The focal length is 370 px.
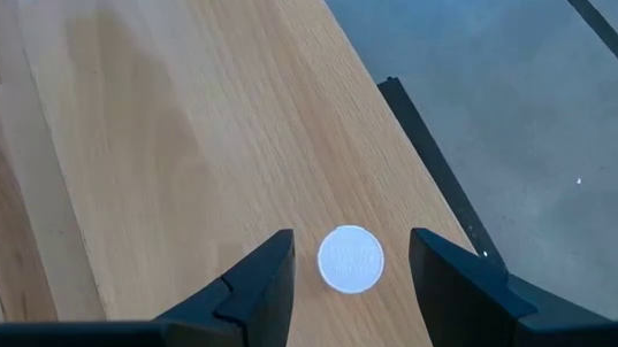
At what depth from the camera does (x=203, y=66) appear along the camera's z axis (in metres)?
0.244

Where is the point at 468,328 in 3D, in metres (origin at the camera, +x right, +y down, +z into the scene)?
(0.032, 0.031, 0.072)

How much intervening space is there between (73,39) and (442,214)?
262mm

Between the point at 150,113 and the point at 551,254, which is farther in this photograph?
the point at 551,254

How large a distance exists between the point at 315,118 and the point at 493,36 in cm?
143.9

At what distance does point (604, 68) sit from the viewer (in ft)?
4.417

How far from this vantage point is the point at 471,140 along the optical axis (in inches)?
49.71

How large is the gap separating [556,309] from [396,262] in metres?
0.147

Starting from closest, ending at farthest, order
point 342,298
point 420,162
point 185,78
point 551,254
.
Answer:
point 342,298, point 420,162, point 185,78, point 551,254

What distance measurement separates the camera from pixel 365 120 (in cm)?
23.0

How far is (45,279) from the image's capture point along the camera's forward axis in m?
0.350

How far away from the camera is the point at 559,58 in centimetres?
136.0

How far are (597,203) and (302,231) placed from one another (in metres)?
1.381

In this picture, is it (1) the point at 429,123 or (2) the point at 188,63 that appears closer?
(2) the point at 188,63

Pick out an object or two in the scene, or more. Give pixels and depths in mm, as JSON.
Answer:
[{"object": "round white cap", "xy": [351, 257], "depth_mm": 144}]

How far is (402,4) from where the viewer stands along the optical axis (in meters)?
1.434

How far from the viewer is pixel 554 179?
1.218m

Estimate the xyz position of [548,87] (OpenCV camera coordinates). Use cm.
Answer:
(87.6, -31.4, 132.2)
